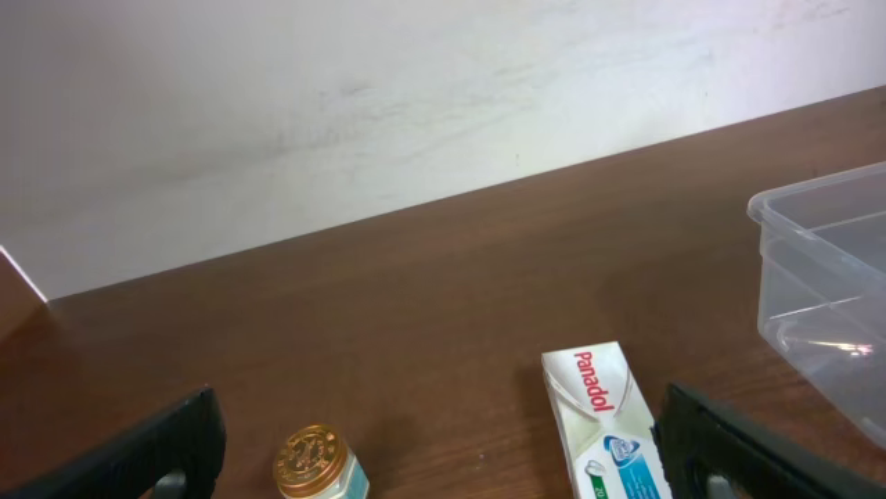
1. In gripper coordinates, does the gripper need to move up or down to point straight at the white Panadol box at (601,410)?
down
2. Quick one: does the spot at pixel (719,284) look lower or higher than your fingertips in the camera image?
higher
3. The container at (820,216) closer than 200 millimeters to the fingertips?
no
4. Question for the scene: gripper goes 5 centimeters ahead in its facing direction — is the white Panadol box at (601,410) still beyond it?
yes
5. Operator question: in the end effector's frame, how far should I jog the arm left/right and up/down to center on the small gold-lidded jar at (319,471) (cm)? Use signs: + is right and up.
(-6, -13)
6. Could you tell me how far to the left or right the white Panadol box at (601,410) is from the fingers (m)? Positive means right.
0.09
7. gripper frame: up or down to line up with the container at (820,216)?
down
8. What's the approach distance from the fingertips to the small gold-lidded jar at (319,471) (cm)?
9
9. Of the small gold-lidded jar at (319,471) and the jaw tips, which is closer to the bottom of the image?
the small gold-lidded jar at (319,471)
